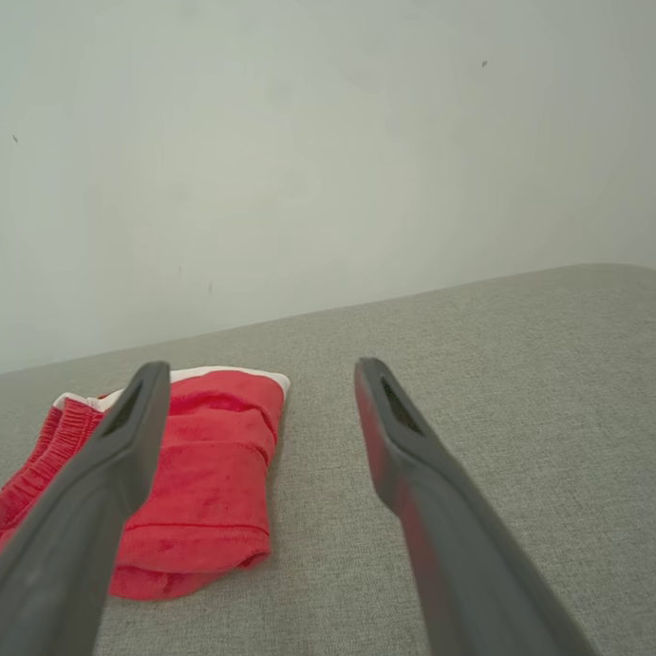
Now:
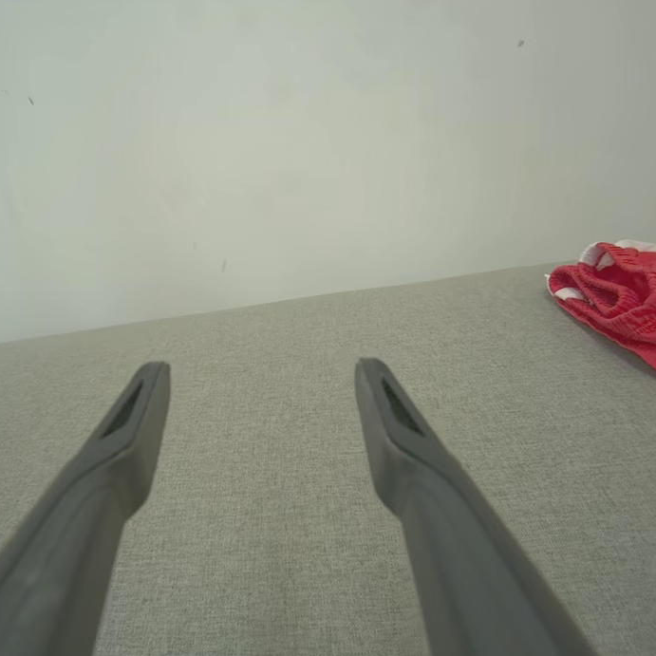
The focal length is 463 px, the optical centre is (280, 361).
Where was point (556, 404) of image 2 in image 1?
[526, 412]
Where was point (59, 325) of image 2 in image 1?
[49, 355]
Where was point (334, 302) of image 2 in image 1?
[315, 321]
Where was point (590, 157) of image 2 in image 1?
[558, 169]
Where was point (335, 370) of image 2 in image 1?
[314, 388]
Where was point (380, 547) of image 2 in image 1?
[355, 559]
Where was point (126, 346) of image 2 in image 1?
[113, 373]
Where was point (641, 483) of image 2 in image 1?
[607, 485]
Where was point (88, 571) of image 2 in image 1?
on the gripper
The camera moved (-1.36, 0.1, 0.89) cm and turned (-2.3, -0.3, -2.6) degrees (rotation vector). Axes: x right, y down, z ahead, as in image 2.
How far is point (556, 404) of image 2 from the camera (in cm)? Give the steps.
Match in image 1: (526, 412)
Lens distortion: small
Without the rotation = (526, 412) rotated by (2.3, 0.3, 2.6) degrees = (526, 405)
Shift in x = 526 - 556 = -30 px
Pixels from centre = 526 - 280 = 246 px
Depth = (focal length × move right - pixels from centre × move ahead) / shift = (463 × (-1.36) - 246 × 0.89) / (-30) = (-629.68 - 218.94) / (-30) = -848.62 / (-30) = 28.3 cm
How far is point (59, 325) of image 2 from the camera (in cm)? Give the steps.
Match in image 1: (49, 355)
Lens distortion: small
Without the rotation = (49, 355) rotated by (2.3, 0.3, 2.6) degrees = (53, 326)
Shift in x = 53 - 59 = -6 px, too small to triangulate
Depth by eye ≈ 69.8 cm
